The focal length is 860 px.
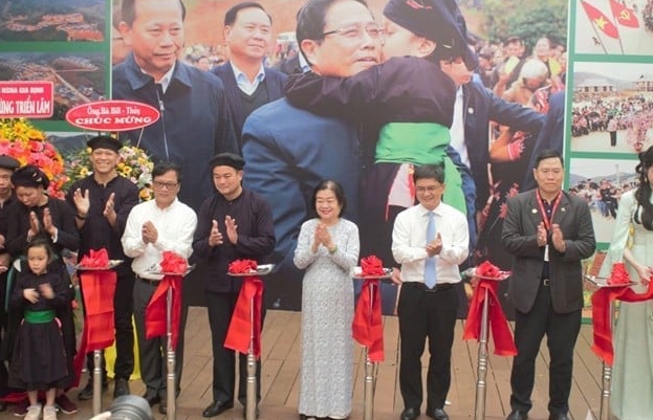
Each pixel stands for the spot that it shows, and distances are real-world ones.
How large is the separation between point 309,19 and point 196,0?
1024 mm

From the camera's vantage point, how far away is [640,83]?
7.22 m

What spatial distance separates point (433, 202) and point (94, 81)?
13.2 feet

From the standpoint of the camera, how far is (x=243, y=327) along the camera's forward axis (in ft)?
15.3

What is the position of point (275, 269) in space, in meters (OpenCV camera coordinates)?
(-0.46, 0.53, 7.59)

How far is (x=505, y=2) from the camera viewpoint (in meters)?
7.28

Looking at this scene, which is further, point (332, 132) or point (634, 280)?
point (332, 132)

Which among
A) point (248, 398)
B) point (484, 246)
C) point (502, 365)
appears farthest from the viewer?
point (484, 246)

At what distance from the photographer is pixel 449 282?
4.79 m

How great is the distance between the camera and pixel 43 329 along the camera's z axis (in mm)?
4745

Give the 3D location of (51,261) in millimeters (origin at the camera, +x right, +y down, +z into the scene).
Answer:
(-1552, 291, 4769)

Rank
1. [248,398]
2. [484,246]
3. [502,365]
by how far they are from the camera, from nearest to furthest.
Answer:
1. [248,398]
2. [502,365]
3. [484,246]

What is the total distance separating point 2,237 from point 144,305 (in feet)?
2.99

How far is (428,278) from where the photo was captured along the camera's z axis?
4.73 metres

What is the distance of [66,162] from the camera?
25.1 feet

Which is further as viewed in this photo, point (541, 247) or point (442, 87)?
point (442, 87)

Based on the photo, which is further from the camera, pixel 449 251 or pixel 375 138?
pixel 375 138

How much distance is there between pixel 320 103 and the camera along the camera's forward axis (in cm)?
743

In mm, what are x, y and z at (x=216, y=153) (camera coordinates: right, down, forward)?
(-980, -504, 7576)

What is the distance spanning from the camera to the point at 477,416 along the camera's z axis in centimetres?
458

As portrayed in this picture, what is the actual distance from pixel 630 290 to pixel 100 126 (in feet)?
12.1

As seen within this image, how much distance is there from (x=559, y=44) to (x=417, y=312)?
3.43m

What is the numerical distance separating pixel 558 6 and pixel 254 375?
171 inches
